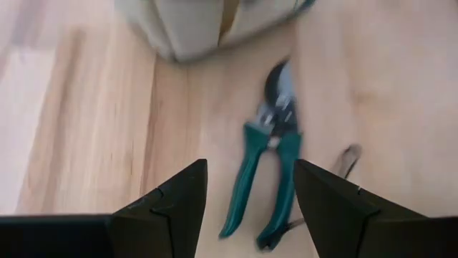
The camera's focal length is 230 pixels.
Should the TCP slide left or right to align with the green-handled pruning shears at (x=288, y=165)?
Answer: right
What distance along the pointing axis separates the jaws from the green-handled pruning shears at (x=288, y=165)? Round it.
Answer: 7 cm
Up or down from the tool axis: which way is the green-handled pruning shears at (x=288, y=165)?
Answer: down
